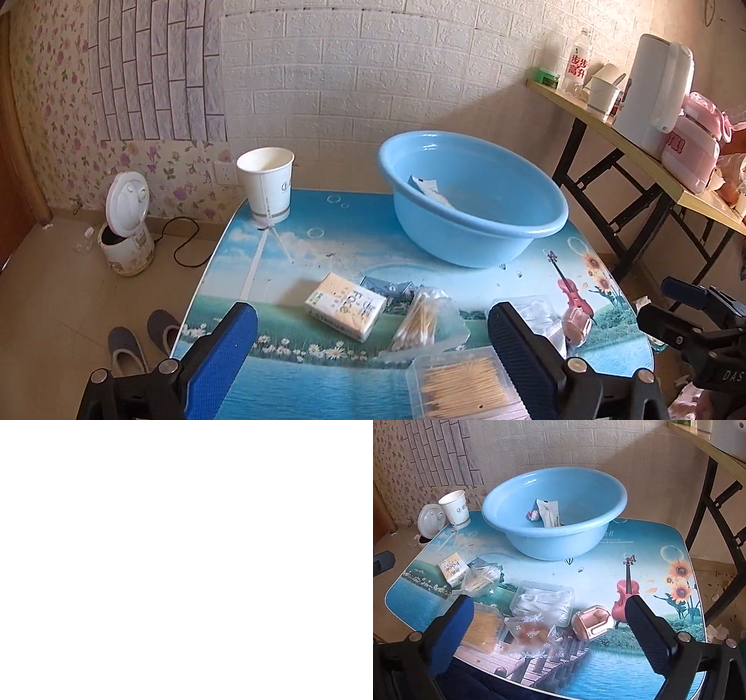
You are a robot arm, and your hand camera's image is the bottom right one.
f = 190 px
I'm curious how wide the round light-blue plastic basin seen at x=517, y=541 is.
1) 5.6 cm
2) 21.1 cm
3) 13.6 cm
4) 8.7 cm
2)
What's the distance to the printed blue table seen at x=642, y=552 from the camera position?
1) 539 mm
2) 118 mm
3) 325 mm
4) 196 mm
3)
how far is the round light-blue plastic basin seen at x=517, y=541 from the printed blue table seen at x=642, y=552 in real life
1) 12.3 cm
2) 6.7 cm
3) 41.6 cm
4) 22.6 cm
4)
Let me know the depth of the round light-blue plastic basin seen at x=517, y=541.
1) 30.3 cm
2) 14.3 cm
1)
